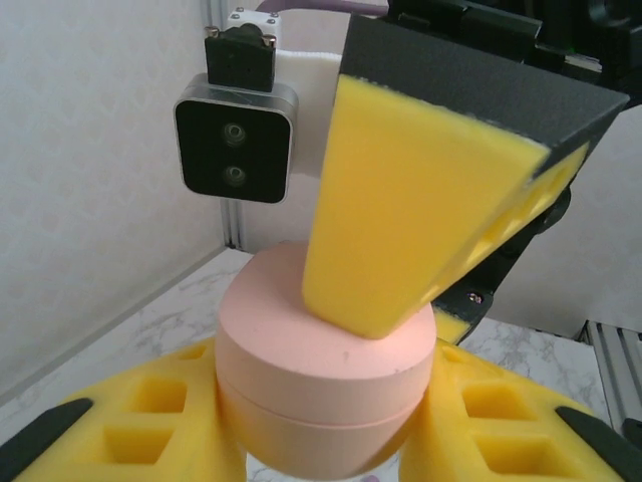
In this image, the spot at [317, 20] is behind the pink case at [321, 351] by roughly 23 inches.
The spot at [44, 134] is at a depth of 20 inches.
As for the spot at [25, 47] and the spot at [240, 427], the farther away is the spot at [25, 47].
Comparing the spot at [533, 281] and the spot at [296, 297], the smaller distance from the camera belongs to the spot at [296, 297].
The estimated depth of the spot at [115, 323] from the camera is 25 inches.
